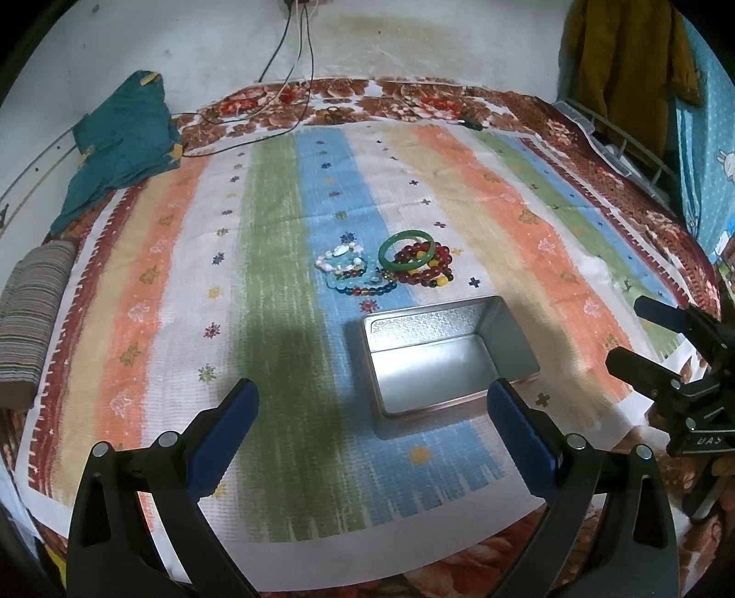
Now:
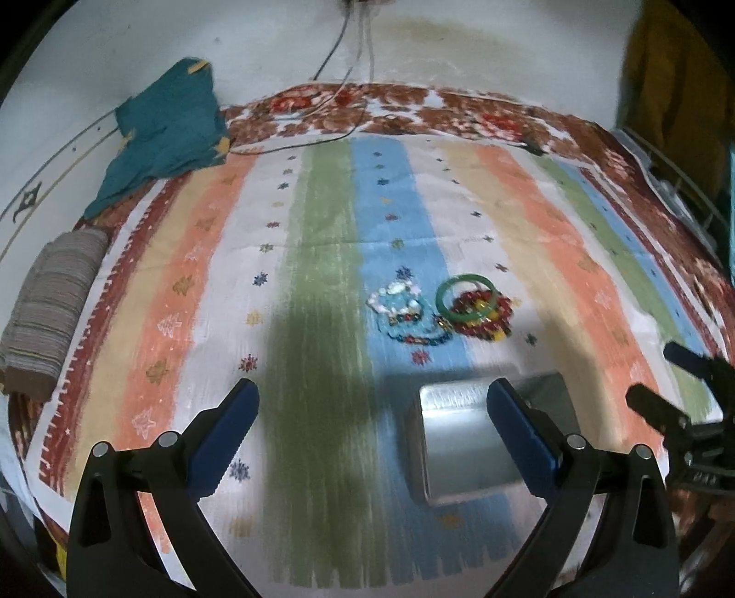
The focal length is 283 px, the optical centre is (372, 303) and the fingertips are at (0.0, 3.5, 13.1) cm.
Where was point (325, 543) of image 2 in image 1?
[298, 494]
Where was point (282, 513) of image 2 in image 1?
[253, 469]
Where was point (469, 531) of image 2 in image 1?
[442, 463]
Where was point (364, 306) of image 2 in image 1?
[313, 269]
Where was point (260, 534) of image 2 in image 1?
[235, 494]
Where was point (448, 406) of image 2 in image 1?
[398, 345]
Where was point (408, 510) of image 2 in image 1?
[375, 449]
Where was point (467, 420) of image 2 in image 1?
[419, 357]
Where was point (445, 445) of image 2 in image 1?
[400, 381]
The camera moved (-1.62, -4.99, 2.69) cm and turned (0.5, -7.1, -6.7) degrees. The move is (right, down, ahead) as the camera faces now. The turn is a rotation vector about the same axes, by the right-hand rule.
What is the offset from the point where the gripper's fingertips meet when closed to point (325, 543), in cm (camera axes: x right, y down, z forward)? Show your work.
Match in image 1: (298, 494)
Lens distortion: too large to triangulate
Depth ~ 17.1 cm
Right of the camera ~ -3.9 cm
Down from the camera ~ 20.2 cm
Offset = (right, down, depth) - fingertips = (-3.9, 20.2, 17.1) - (0.0, 3.5, 13.1) = (-3.9, 16.7, 4.0) cm
Would the fingertips close on that exact spot? no
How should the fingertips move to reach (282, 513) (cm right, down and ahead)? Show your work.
Match in image 1: (253, 469)
Lens distortion: too large to triangulate
Depth ~ 18.8 cm
Right of the camera ~ -7.8 cm
Down from the camera ~ 18.4 cm
Offset = (right, down, depth) - fingertips = (-7.8, 18.4, 18.8) - (0.0, 3.5, 13.1) = (-7.8, 14.9, 5.7) cm
Would the fingertips close on that exact spot? no
